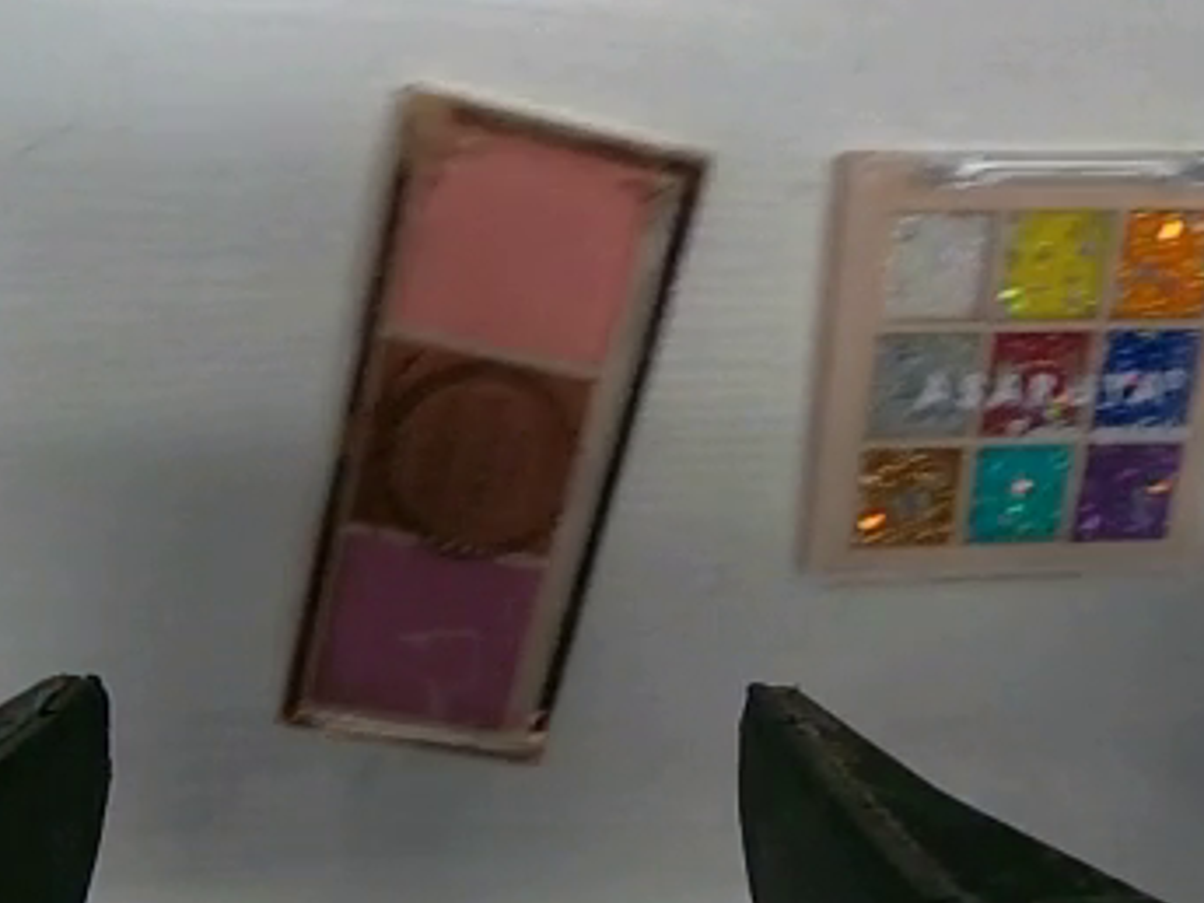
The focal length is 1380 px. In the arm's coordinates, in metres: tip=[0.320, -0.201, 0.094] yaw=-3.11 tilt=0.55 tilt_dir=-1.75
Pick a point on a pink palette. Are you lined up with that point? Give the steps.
Pink palette: pixel (530, 229)
Where the gripper would land: (375, 504)
Gap right in the picture: about 0.024 m
Gap up in the picture: about 0.043 m
Picture right, in the arm's axes = (cos(yaw), sin(yaw)) = (cos(-3.11), sin(-3.11)) = (-1.000, -0.032)
Picture up, in the arm's axes = (-sin(yaw), cos(yaw)) = (0.032, -1.000)
Move = gap right * picture right + gap up * picture up = 0.024 * (-1.000, -0.032) + 0.043 * (0.032, -1.000) = (-0.023, -0.044) m
Target = tip + move = (0.320, -0.201) + (-0.023, -0.044) = (0.297, -0.245) m
Distance to move = sqrt((-0.023)^2 + (-0.044)^2) = 0.050 m
Lined up (within 0.02 m)? 0.050 >= 0.02, so no
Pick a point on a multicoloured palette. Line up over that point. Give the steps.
Multicoloured palette: pixel (1034, 316)
Where the gripper would land: (375, 504)
Gap right in the picture: about 0.107 m
Gap up in the picture: about 0.029 m
Picture right, in the arm's axes = (cos(yaw), sin(yaw)) = (cos(-3.11), sin(-3.11)) = (-1.000, -0.032)
Picture up, in the arm's axes = (-sin(yaw), cos(yaw)) = (0.032, -1.000)
Move = gap right * picture right + gap up * picture up = 0.107 * (-1.000, -0.032) + 0.029 * (0.032, -1.000) = (-0.106, -0.032) m
Target = tip + move = (0.320, -0.201) + (-0.106, -0.032) = (0.214, -0.233) m
Distance to move = sqrt((-0.106)^2 + (-0.032)^2) = 0.111 m
Lined up before moving (within 0.02 m)? 0.111 >= 0.02, so no
